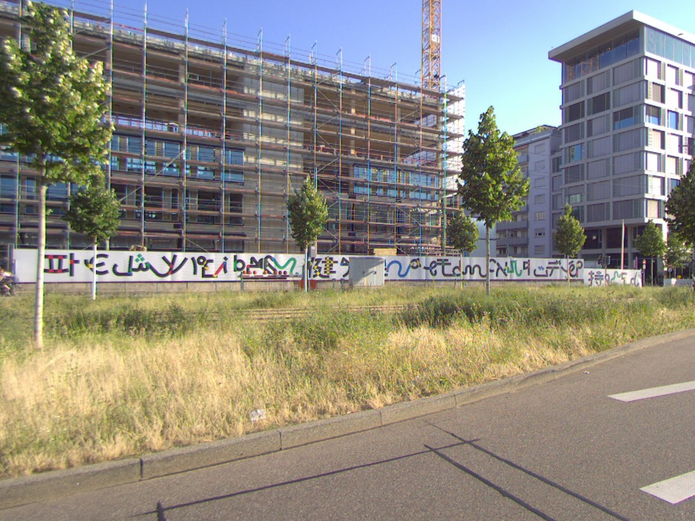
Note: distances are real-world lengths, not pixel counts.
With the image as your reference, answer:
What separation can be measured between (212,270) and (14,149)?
97.6ft

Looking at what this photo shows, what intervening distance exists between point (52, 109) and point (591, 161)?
2948 inches

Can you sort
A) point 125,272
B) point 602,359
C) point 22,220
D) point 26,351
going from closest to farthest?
point 602,359 → point 26,351 → point 125,272 → point 22,220

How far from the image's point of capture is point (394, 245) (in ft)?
150

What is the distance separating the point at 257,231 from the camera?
46359mm

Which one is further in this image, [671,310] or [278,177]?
[278,177]

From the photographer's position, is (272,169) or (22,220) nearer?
(22,220)

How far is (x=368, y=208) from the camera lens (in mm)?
51322

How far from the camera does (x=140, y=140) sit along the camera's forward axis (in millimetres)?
40739

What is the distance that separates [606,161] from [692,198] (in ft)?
191

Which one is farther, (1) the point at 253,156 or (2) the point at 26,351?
(1) the point at 253,156

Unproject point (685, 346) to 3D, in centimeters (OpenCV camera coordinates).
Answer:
(609, 150, 841)

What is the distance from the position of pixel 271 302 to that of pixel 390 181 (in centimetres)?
3270

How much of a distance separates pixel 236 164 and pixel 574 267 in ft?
113

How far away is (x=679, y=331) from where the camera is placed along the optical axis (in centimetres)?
1021

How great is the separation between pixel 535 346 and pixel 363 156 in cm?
4282

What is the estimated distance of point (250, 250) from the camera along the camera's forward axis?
3900cm

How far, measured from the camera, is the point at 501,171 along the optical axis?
495 inches

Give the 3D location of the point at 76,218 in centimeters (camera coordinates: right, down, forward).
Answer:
(-1153, -172, 2227)

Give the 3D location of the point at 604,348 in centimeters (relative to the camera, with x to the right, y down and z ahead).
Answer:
(416, 137, 766)

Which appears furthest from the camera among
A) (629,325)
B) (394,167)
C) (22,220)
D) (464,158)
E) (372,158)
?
(394,167)

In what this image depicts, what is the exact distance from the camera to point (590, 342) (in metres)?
8.18

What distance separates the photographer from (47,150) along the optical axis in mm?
8548
